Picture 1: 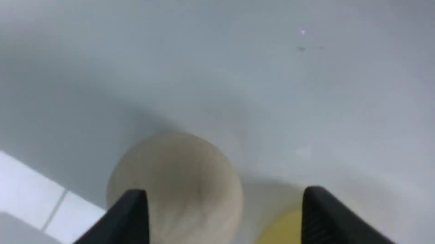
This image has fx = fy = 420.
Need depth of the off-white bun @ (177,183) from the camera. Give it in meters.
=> 0.157 meters
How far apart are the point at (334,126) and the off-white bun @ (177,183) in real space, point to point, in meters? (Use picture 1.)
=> 0.074 meters
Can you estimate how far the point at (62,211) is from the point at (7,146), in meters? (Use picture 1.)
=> 0.040 meters
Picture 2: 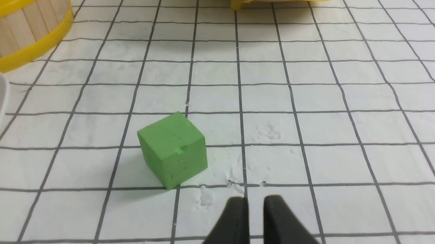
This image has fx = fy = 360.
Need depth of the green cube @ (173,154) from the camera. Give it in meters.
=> 0.241 meters
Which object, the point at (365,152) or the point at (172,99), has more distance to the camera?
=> the point at (172,99)
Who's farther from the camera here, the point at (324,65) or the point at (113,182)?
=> the point at (324,65)
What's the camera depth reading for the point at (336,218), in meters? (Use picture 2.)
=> 0.240 meters
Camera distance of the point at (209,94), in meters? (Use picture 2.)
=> 0.344 meters
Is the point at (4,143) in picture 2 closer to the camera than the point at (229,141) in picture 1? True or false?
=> false
